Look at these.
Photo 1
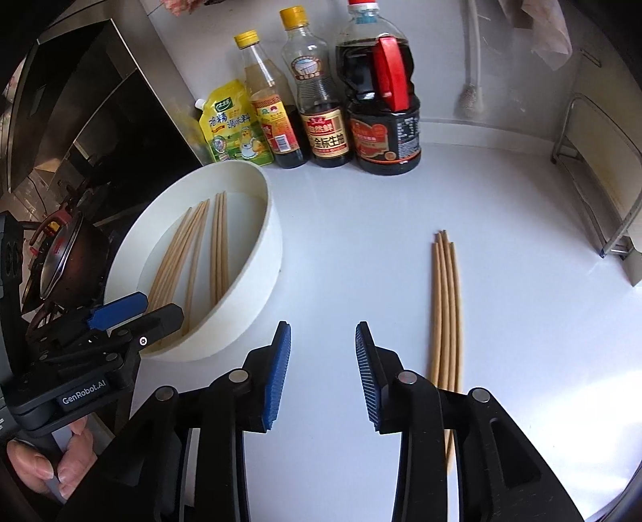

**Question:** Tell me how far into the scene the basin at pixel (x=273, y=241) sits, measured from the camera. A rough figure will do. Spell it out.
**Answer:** Twenty-four centimetres.

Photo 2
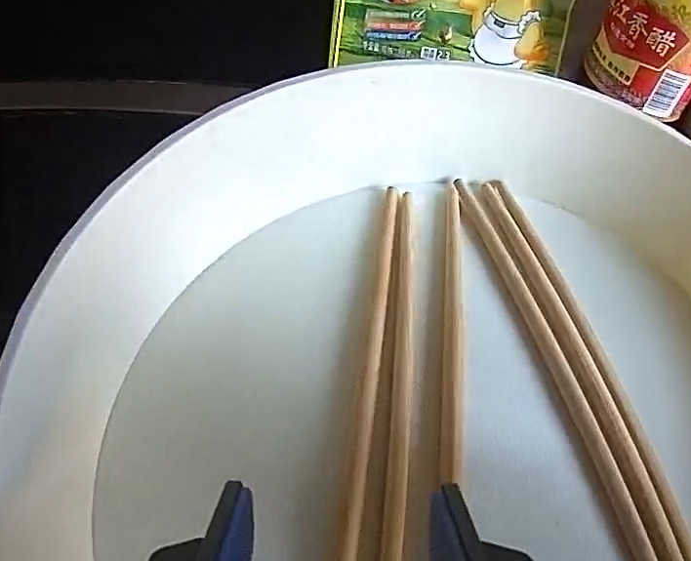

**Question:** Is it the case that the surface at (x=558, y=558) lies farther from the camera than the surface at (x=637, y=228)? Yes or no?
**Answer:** No.

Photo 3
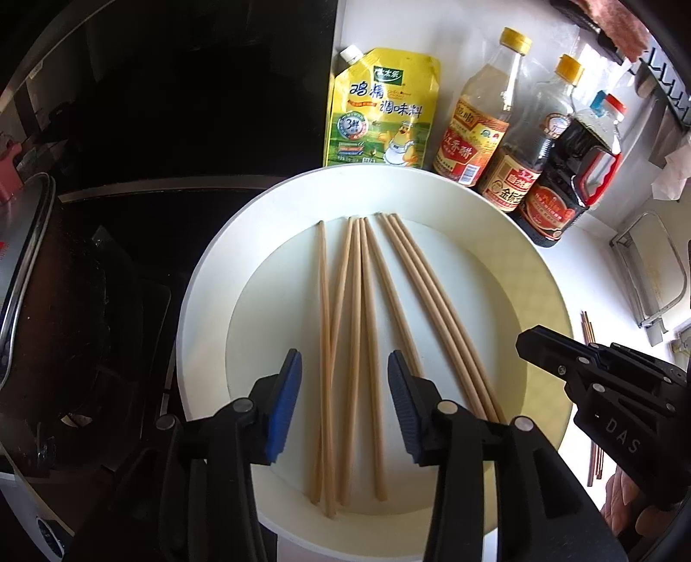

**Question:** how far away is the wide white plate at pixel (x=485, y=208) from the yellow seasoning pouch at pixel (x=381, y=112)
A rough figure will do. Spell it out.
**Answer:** Seventeen centimetres.

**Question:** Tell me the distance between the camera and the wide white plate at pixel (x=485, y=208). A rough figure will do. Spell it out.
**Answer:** Twenty-one centimetres.

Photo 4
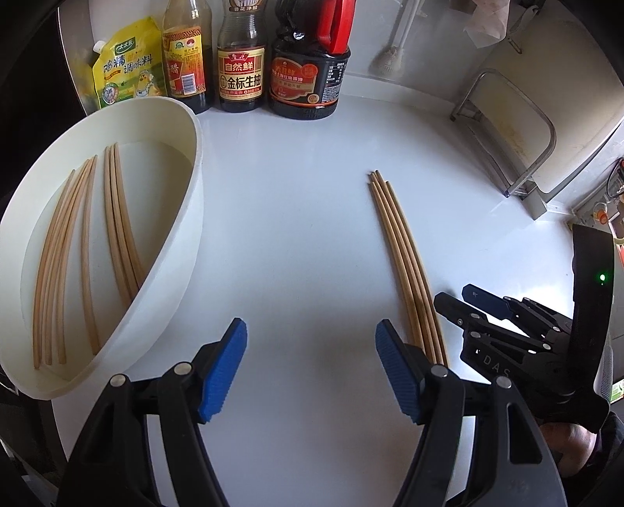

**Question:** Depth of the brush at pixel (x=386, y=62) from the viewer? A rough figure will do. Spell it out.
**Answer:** Twenty-seven centimetres.

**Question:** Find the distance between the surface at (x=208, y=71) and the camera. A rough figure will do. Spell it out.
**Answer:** Twenty-two centimetres.

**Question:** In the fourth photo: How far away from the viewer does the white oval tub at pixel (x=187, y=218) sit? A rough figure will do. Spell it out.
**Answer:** Twelve centimetres.

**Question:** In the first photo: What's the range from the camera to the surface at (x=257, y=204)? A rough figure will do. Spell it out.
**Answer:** Thirty-two centimetres.

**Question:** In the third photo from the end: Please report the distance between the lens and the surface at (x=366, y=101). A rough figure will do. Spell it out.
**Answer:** Twenty-one centimetres.

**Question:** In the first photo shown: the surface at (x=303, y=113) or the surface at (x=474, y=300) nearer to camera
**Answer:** The surface at (x=474, y=300).

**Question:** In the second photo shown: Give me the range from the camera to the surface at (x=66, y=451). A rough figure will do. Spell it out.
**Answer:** Fifteen centimetres.

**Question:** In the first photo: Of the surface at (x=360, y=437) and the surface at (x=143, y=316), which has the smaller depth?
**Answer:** The surface at (x=143, y=316).

